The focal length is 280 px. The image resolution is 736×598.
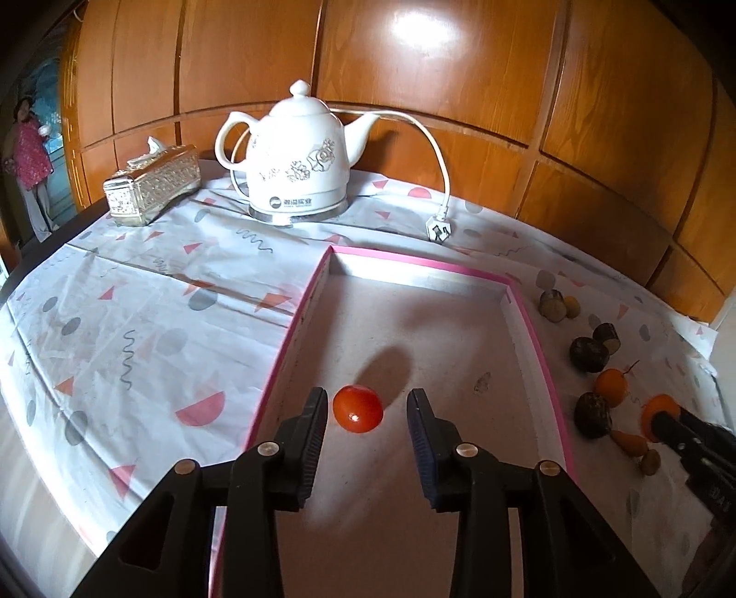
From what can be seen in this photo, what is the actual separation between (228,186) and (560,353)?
57.2 centimetres

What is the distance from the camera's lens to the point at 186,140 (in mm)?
478

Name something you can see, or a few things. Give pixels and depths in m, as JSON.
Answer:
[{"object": "red tomato", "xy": [358, 409], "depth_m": 0.143}, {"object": "pink-rimmed tray", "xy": [299, 318], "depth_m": 0.196}]

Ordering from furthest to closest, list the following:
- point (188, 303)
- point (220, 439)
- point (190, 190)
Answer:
point (190, 190)
point (188, 303)
point (220, 439)

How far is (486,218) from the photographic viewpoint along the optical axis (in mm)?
409

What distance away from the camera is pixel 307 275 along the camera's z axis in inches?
10.66

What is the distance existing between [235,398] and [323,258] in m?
0.14

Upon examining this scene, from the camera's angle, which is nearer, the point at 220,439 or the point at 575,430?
the point at 220,439

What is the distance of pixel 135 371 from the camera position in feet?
0.55

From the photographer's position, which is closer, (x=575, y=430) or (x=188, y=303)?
(x=575, y=430)

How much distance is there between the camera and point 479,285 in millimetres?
267

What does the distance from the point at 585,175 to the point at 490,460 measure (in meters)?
0.52

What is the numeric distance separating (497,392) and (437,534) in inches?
4.54

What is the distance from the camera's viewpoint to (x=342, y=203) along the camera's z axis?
1.271 ft

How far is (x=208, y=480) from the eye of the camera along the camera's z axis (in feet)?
0.21

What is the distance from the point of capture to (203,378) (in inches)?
6.97

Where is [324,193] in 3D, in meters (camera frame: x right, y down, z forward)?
(-0.053, -0.166, 0.345)

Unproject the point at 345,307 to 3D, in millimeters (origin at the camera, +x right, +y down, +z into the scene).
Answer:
(-17, -11, 242)
